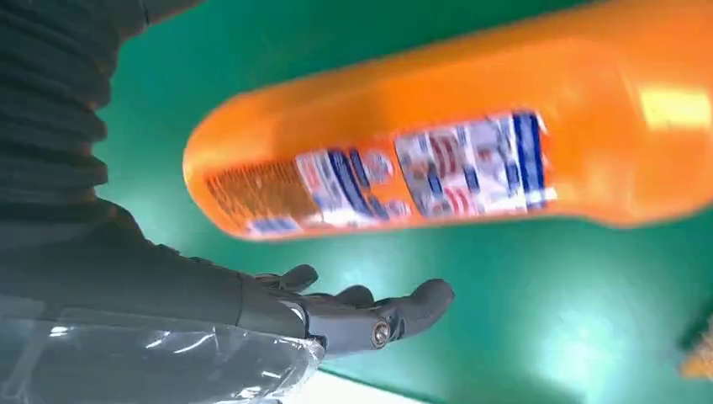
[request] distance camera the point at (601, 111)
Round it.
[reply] About 0.11 meters.
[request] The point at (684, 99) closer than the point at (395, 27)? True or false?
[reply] True.
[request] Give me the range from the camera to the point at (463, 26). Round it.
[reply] About 0.16 meters.
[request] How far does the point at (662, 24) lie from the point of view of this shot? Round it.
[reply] About 0.09 meters.
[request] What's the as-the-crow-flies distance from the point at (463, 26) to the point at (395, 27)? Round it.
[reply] About 0.03 meters.
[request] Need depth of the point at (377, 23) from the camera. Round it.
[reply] About 0.17 meters.
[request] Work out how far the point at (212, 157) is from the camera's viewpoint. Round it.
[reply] About 0.19 meters.
